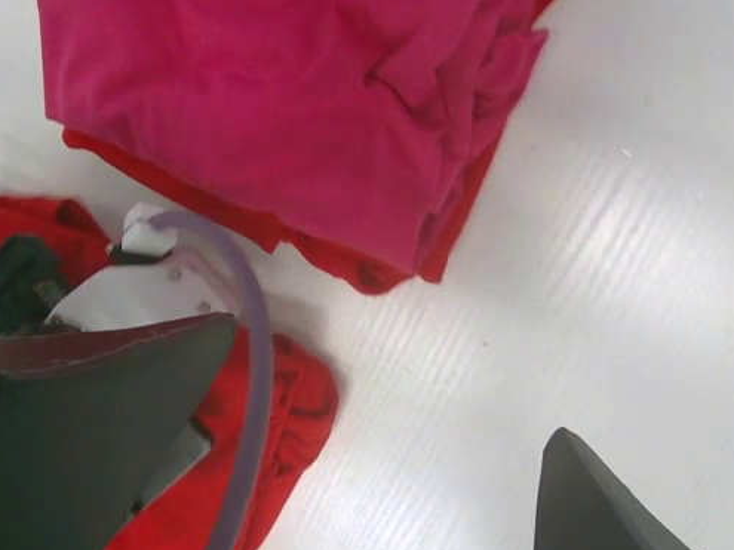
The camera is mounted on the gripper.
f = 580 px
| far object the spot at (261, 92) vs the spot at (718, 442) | The spot at (718, 442) |
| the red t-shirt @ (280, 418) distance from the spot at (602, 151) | 22.4 cm |
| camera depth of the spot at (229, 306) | 29.6 cm |
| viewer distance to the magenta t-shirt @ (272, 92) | 25.4 cm |
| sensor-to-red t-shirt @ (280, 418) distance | 32.5 cm |
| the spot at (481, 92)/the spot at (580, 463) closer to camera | The spot at (580, 463) |
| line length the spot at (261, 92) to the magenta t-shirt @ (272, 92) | 0.4 cm |
